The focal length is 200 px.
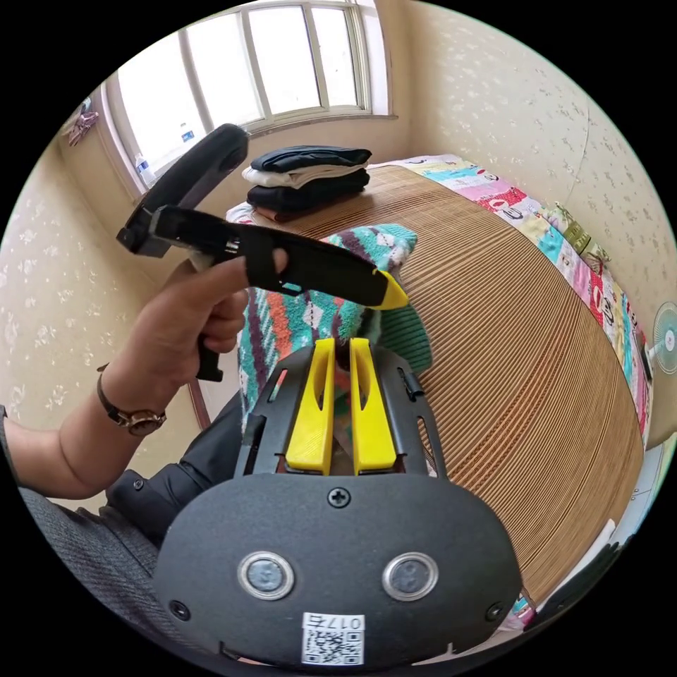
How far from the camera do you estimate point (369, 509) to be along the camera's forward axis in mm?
41

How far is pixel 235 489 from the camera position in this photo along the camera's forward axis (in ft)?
0.144

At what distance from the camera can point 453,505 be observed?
0.039 m

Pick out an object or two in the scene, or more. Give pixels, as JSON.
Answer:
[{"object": "sweater", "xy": [310, 310]}, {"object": "window", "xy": [240, 78]}, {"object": "bamboo mat", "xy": [508, 339]}]

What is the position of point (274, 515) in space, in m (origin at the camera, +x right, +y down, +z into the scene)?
(-0.016, 0.043, 0.039)

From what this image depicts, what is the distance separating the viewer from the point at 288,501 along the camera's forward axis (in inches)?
1.68

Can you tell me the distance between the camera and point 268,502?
0.138 feet

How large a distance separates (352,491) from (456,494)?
0.101 feet

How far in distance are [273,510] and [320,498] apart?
13 millimetres

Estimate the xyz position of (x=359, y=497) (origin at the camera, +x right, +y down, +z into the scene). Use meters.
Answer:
(0.007, 0.039, 0.044)

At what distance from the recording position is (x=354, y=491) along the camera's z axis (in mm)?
45

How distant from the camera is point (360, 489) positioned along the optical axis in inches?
1.79

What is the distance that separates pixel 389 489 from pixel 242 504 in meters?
0.041

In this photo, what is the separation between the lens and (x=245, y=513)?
0.126 feet
